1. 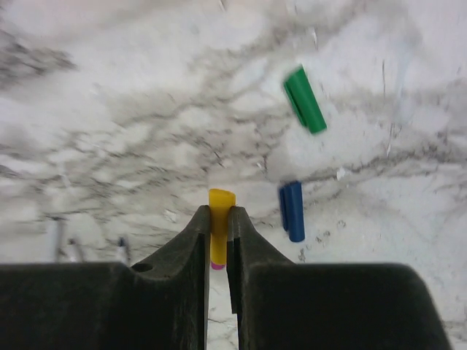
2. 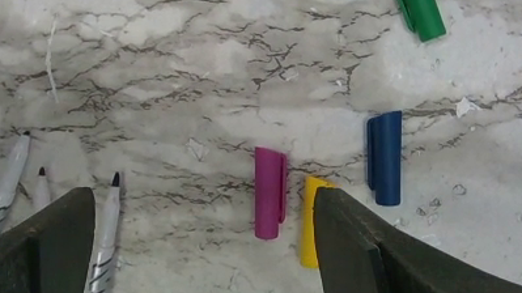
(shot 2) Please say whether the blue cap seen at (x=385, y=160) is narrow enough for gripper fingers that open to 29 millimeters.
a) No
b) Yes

b

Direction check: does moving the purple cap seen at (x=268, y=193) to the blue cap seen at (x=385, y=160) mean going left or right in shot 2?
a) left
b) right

b

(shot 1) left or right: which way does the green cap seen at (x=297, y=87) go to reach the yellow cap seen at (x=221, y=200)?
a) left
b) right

a

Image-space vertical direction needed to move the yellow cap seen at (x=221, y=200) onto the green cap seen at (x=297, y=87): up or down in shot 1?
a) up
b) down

a

